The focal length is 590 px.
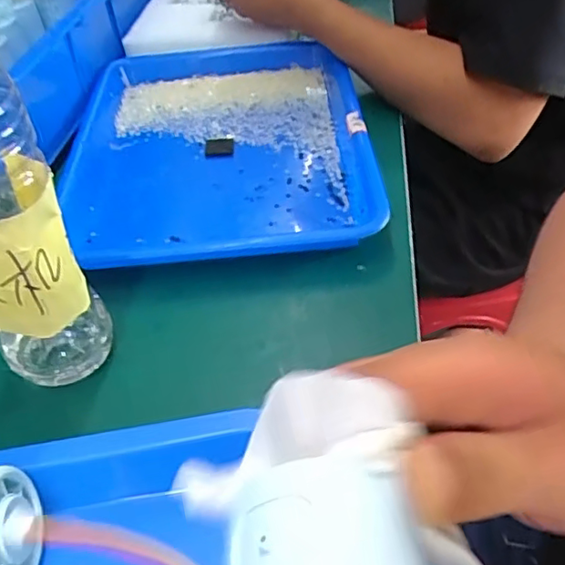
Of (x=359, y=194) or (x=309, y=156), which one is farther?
(x=309, y=156)

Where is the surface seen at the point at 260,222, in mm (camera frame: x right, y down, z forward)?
(-17, -46, 461)

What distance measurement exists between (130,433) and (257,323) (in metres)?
0.127

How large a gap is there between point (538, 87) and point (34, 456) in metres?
0.475

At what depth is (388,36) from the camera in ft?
1.859

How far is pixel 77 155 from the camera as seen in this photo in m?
0.530

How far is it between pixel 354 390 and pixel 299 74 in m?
0.551

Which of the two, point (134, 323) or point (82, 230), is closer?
point (134, 323)

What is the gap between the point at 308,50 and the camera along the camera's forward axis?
654mm

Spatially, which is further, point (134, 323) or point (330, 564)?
point (134, 323)

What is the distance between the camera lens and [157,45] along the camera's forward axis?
666 mm

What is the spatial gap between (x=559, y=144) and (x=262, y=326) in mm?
439

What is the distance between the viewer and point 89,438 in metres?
0.290

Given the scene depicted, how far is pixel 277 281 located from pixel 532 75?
28.1 cm

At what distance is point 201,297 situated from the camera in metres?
0.419

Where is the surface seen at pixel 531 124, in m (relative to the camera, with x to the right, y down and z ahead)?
(0.224, -0.141, 0.540)

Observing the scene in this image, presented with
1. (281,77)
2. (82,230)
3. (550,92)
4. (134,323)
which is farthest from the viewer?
(281,77)

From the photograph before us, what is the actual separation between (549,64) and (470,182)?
17.3cm

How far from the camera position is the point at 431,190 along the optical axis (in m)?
0.645

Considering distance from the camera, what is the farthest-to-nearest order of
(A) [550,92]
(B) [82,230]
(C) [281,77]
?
(C) [281,77] > (A) [550,92] > (B) [82,230]

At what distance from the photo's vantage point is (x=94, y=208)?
0.484m

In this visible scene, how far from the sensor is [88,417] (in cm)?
34.8

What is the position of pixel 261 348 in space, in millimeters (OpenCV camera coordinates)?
(-14, 42, 372)
